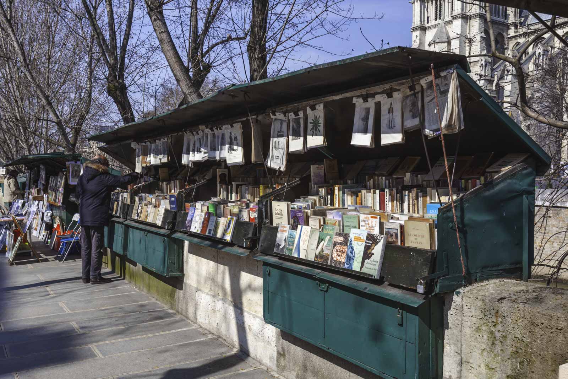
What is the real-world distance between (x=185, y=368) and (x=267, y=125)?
8.90 feet

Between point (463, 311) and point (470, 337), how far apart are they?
15cm

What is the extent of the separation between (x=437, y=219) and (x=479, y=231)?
0.37 m

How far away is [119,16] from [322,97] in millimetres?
8876

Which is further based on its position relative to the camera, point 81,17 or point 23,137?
point 23,137

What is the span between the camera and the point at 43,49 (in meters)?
15.3

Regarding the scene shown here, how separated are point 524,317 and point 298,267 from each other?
5.88 ft

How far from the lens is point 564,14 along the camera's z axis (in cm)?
183

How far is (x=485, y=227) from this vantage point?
3.20 meters

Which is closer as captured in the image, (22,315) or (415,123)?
(415,123)

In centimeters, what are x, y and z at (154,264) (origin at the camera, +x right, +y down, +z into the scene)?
(-168, 98, 666)

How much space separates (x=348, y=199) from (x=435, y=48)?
65.6 m

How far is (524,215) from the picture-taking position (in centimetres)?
338

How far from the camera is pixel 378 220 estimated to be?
351cm

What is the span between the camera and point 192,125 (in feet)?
22.2

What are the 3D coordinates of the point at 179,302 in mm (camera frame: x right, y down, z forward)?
(-1341, 1457, 6578)

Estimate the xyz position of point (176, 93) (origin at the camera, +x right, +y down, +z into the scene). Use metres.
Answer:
(-3.84, -3.43, 18.27)

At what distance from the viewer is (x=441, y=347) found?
10.1ft

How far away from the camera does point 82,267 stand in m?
8.47

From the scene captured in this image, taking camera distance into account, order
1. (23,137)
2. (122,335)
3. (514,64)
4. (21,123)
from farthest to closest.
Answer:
(23,137)
(21,123)
(122,335)
(514,64)

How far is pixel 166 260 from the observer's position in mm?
6340

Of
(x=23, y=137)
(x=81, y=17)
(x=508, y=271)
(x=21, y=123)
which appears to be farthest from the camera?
(x=23, y=137)

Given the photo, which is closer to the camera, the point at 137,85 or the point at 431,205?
the point at 431,205
